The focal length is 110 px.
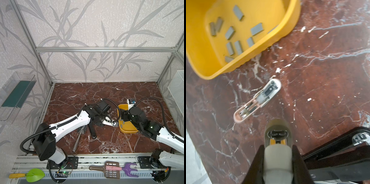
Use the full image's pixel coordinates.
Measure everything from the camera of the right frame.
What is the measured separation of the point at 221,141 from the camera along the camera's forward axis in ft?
1.182

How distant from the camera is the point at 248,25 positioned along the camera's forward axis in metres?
0.216

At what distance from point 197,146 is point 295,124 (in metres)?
0.453

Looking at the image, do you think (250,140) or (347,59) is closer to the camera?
(347,59)

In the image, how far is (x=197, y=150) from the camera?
17.74 inches

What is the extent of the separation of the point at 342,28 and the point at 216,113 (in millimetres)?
378

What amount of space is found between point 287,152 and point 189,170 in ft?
1.938

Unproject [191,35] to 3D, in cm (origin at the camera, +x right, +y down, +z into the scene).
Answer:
(-19.1, -11.6, 23.2)

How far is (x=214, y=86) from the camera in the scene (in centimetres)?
31.1

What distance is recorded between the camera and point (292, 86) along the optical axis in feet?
0.697

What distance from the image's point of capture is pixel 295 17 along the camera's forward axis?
6.08 inches

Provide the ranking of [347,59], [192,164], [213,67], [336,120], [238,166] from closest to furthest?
[347,59]
[336,120]
[213,67]
[238,166]
[192,164]

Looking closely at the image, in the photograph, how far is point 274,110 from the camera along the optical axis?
9.58 inches

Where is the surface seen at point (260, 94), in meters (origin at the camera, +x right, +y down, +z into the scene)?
(-0.037, 0.004, 0.225)

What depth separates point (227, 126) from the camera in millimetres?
329

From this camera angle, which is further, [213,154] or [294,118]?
[213,154]

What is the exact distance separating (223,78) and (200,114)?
0.616ft
